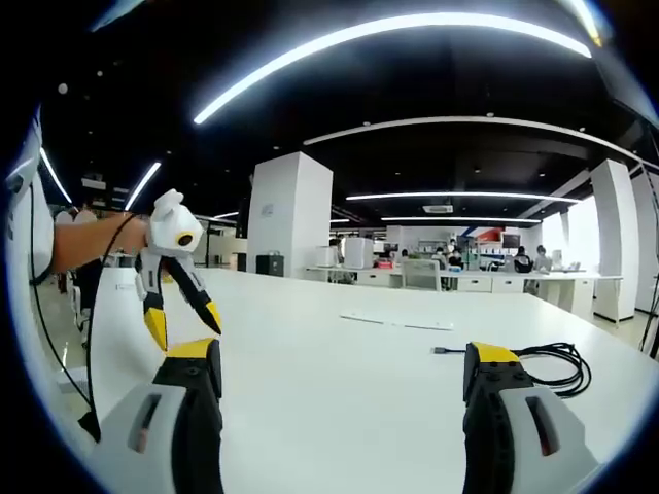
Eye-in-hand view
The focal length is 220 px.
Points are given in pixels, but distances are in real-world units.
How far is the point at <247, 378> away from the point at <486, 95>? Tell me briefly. About 3.02 metres.
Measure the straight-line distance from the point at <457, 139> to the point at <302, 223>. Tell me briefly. Best guess: 2.79 metres.
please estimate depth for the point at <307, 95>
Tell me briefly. The point at <307, 95> sits about 2.10 metres away.
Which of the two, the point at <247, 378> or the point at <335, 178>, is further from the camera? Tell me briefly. I think the point at <335, 178>.
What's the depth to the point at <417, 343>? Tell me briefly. About 0.38 metres.
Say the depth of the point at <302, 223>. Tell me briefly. The point at <302, 223> sits about 3.34 metres away.
